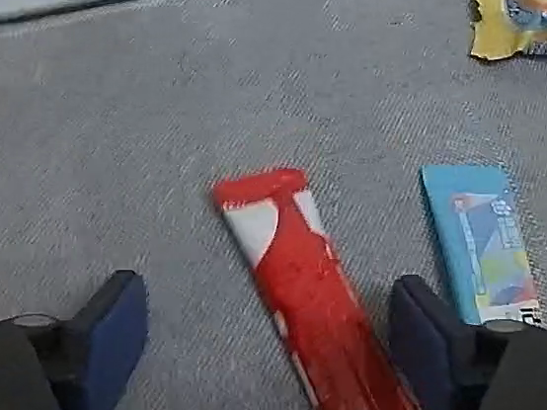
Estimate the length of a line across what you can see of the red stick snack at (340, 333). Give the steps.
True size ≈ 2.0 cm
Endpoints: (289, 358), (370, 320)
Size in pixels = √((370 - 289)² + (358 - 320)²) = 89 px
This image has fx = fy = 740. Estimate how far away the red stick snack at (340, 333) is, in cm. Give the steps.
Depth = focal length × true size / size in pixels = 740 × 2.0 / 89 = 16.6 cm
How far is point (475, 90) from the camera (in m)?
0.21
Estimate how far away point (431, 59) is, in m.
0.22
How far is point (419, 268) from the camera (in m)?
0.17
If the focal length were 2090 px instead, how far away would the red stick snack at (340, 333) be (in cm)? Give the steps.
Depth = focal length × true size / size in pixels = 2090 × 2.0 / 89 = 47.0 cm
